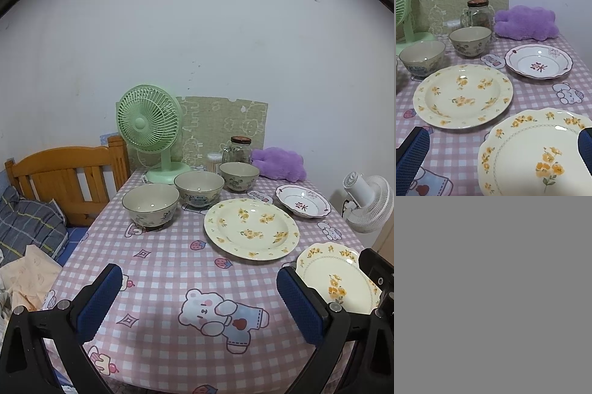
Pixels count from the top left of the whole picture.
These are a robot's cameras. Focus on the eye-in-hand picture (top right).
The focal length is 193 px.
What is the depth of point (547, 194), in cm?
22.4
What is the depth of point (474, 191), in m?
0.24
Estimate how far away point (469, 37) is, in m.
0.59
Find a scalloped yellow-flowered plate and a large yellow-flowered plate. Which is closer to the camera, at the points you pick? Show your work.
Scalloped yellow-flowered plate: at (544, 166), depth ≈ 26.5 cm
Large yellow-flowered plate: at (463, 95), depth ≈ 41.1 cm
Comparison: 26.5 < 41.1
Closer to the camera: scalloped yellow-flowered plate
